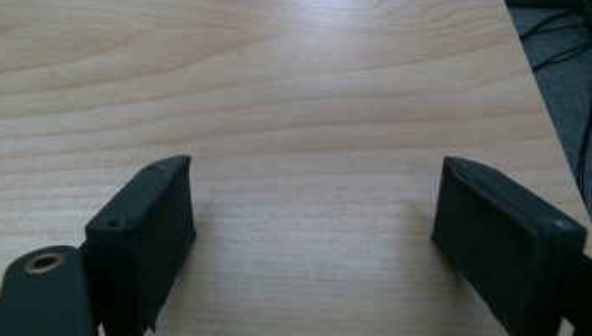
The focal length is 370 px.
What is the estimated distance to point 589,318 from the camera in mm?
62

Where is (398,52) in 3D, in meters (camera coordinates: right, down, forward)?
(0.039, -0.045, 0.143)

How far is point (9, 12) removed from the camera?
0.147 m

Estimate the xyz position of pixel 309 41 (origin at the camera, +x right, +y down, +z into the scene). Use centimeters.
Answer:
(0.5, -5.0, 14.4)

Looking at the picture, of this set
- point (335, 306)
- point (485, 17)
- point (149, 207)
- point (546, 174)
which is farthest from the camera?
point (485, 17)

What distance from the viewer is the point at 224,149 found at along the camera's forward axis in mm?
120

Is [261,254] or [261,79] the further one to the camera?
[261,79]

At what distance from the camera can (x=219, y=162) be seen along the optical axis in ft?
0.387

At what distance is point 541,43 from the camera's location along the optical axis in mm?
1288

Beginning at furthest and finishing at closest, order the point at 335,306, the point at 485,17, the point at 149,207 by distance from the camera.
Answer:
the point at 485,17
the point at 335,306
the point at 149,207

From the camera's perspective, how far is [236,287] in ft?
0.330

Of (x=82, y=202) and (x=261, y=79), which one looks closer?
(x=82, y=202)

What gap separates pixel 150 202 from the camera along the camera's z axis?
0.070 meters

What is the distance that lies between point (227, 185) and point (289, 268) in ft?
0.104

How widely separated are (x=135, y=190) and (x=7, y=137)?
0.257ft

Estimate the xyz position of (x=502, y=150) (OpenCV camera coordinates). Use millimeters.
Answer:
(68, -6, 124)

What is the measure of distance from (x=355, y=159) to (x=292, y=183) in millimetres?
22

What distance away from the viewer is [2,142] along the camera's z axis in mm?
118

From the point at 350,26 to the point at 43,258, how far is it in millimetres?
130

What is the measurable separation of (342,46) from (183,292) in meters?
0.104

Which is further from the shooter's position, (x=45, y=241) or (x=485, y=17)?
(x=485, y=17)

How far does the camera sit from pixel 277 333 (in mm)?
96
